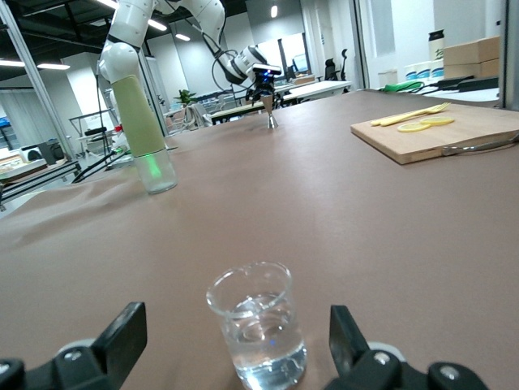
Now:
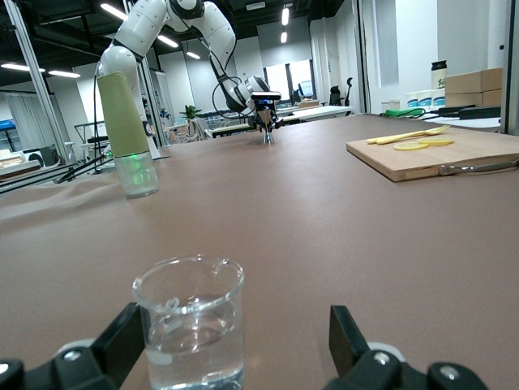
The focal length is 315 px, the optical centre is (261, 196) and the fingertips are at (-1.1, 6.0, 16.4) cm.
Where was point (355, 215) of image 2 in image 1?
[369, 200]
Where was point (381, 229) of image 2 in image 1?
[394, 212]
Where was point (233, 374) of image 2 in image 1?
[295, 352]
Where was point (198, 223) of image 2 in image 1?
[225, 216]
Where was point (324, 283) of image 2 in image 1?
[352, 264]
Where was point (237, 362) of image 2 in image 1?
[297, 344]
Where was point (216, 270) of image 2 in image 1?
[268, 273]
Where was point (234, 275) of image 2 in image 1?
[283, 274]
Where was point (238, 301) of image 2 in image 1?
[290, 296]
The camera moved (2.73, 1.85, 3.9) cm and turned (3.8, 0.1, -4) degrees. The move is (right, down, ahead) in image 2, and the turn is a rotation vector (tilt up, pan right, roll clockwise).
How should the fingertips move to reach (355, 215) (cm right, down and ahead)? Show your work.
Same point in image 1: (369, 200)
Lens distortion: small
With the camera's turn undone = (369, 200) rotated by (-3.8, -0.1, 4) degrees = (368, 228)
Parallax in x = 368 - 355 = 13 px
Pixels from centre = 368 - 261 = 107 px
Depth = (focal length * move right - pixels from centre * move ahead) / parallax = (315 * 2.73 - 107 * 3.9) / 13 = (859.95 - 417.3) / 13 = 442.65 / 13 = 34.0 cm
Right of the camera = (x - centre x) * depth / focal length = (355 - 261) * 34.0 / 315 = 10.1 cm
Down from the camera = (y - centre y) * depth / focal length = (215 - 196) * 34.0 / 315 = 2.1 cm
Offset = (right, down, depth) - fingertips = (10.1, 2.1, 34.0) - (-1.1, 6.0, 16.4) = (11.2, -3.9, 17.6) cm
Between the fingers? no
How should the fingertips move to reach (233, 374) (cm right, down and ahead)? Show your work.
Same point in image 1: (295, 352)
Lens distortion: small
With the camera's turn undone = (295, 352) rotated by (-3.8, -0.1, 4) degrees = (284, 381)
Parallax in x = 284 - 233 = 51 px
Pixels from centre = 284 - 261 = 23 px
Depth = (focal length * move right - pixels from centre * move ahead) / parallax = (315 * 2.73 - 23 * 3.9) / 51 = (859.95 - 89.7) / 51 = 770.25 / 51 = 15.1 cm
Right of the camera = (x - centre x) * depth / focal length = (233 - 261) * 15.1 / 315 = -1.3 cm
Down from the camera = (y - centre y) * depth / focal length = (374 - 196) * 15.1 / 315 = 8.5 cm
Offset = (right, down, depth) - fingertips = (-1.3, 8.5, 15.1) - (-1.1, 6.0, 16.4) = (-0.2, 2.5, -1.3) cm
Between the fingers? no
